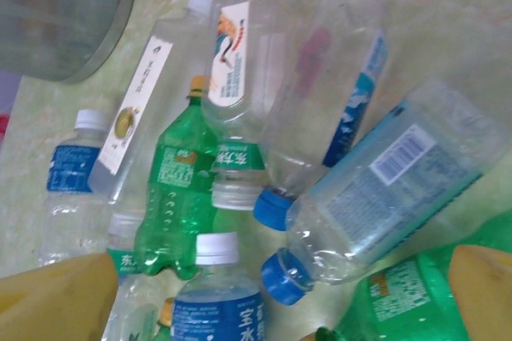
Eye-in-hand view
Relative to the white cap at <216, 248>, which way is the white barcode label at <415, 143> in the photo: right or left? -> right
In the camera image, which side of the small green bottle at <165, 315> is the hand on: right or left? -> right
Suppose the gripper extends 18 cm forward. Do the fingertips end up short of the point level with the white barcode label? -> no
From the white cap at <216, 248>, which vertical direction in the image leads to the small green bottle? Say up or down. -> down
If the small green bottle is the reference, is the white barcode label farther from the camera or closer? -> closer
In the image, to move the white cap at <216, 248> to the white barcode label, is the direction down or up? -> up
